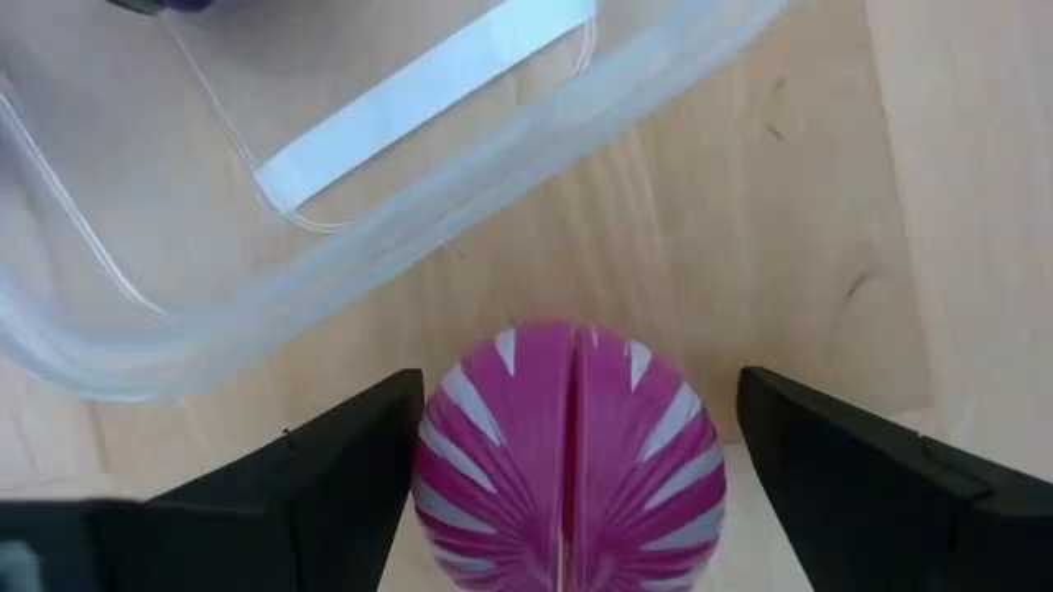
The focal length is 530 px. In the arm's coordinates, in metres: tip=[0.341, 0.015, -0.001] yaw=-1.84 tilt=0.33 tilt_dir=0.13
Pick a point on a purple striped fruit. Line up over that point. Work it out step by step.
Purple striped fruit: at (568, 484)
Where the gripper would land: (580, 389)
Gap right in the image ≈ -0.001 m
Gap up in the image ≈ -0.007 m
Image right, in the arm's axes = (cos(yaw), sin(yaw)) = (cos(-1.84), sin(-1.84)) = (-0.266, -0.964)
Image up, in the arm's axes = (-sin(yaw), cos(yaw)) = (0.964, -0.266)
Move = gap right × image right + gap up × image up = -0.001 × (-0.266, -0.964) + (-0.007) × (0.964, -0.266) = (-0.006, 0.003) m
Goal = tip + move = (0.341, 0.015) + (-0.006, 0.003) = (0.335, 0.018) m
Length of the move = √((-0.006)² + 0.003²) = 0.007 m
Lined up to begin with (within 0.02 m)? 0.007 < 0.02, so yes
